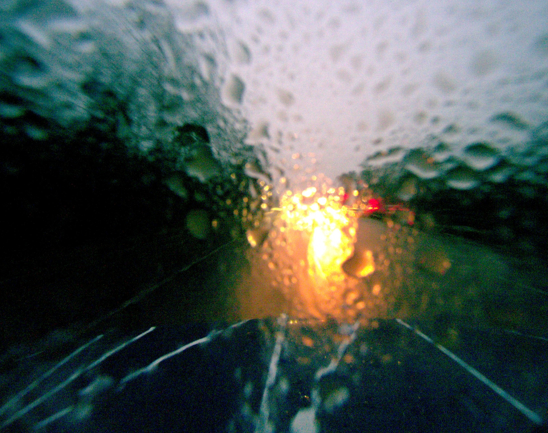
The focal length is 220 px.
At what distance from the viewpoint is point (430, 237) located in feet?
35.2

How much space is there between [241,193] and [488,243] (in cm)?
4116

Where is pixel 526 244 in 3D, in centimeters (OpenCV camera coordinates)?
(1033, 113, 861)

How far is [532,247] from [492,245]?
112 centimetres

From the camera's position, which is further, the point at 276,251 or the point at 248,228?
the point at 248,228

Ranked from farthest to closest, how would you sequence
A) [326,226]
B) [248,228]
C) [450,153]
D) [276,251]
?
1. [450,153]
2. [326,226]
3. [248,228]
4. [276,251]

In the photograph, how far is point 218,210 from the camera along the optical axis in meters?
30.2

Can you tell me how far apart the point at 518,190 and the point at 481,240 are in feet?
88.0

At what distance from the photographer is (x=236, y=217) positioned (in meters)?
32.8

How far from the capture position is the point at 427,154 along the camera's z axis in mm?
47609

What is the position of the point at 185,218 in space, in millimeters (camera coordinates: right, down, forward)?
(-8445, 119, 21472)

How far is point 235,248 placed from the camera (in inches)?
349

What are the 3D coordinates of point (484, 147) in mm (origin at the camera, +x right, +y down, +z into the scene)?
(40882, -13369, 40616)

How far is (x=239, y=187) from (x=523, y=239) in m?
42.1

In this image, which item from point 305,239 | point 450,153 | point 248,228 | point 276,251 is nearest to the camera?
point 276,251

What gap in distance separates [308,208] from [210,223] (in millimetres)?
19875

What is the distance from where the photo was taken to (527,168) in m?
24.4

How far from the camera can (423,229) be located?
14.1 meters

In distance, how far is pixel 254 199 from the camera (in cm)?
6769

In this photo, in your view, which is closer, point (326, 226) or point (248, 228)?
point (248, 228)

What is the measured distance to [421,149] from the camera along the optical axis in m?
51.5

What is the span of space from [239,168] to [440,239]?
1520 inches

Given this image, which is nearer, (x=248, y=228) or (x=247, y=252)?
(x=247, y=252)
